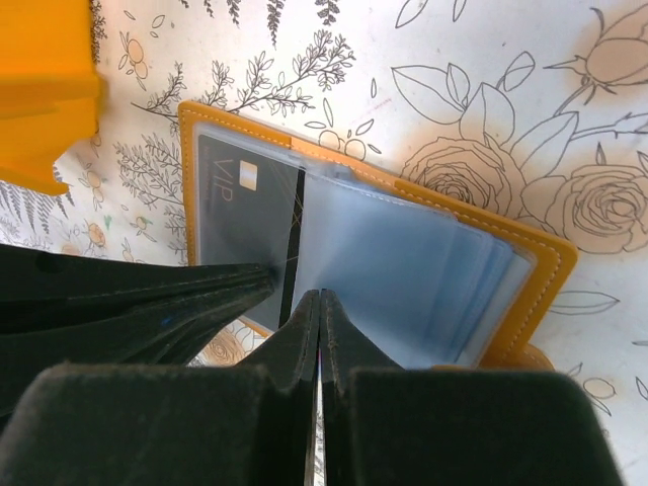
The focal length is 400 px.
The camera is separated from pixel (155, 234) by 0.23 meters.
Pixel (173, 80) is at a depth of 0.17 meters.
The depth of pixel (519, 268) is 0.12 meters.
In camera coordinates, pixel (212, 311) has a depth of 0.15 meters.
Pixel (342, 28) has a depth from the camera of 0.12 meters.
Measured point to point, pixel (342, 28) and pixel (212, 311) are 0.11 meters apart.
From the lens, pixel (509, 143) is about 0.11 meters away.
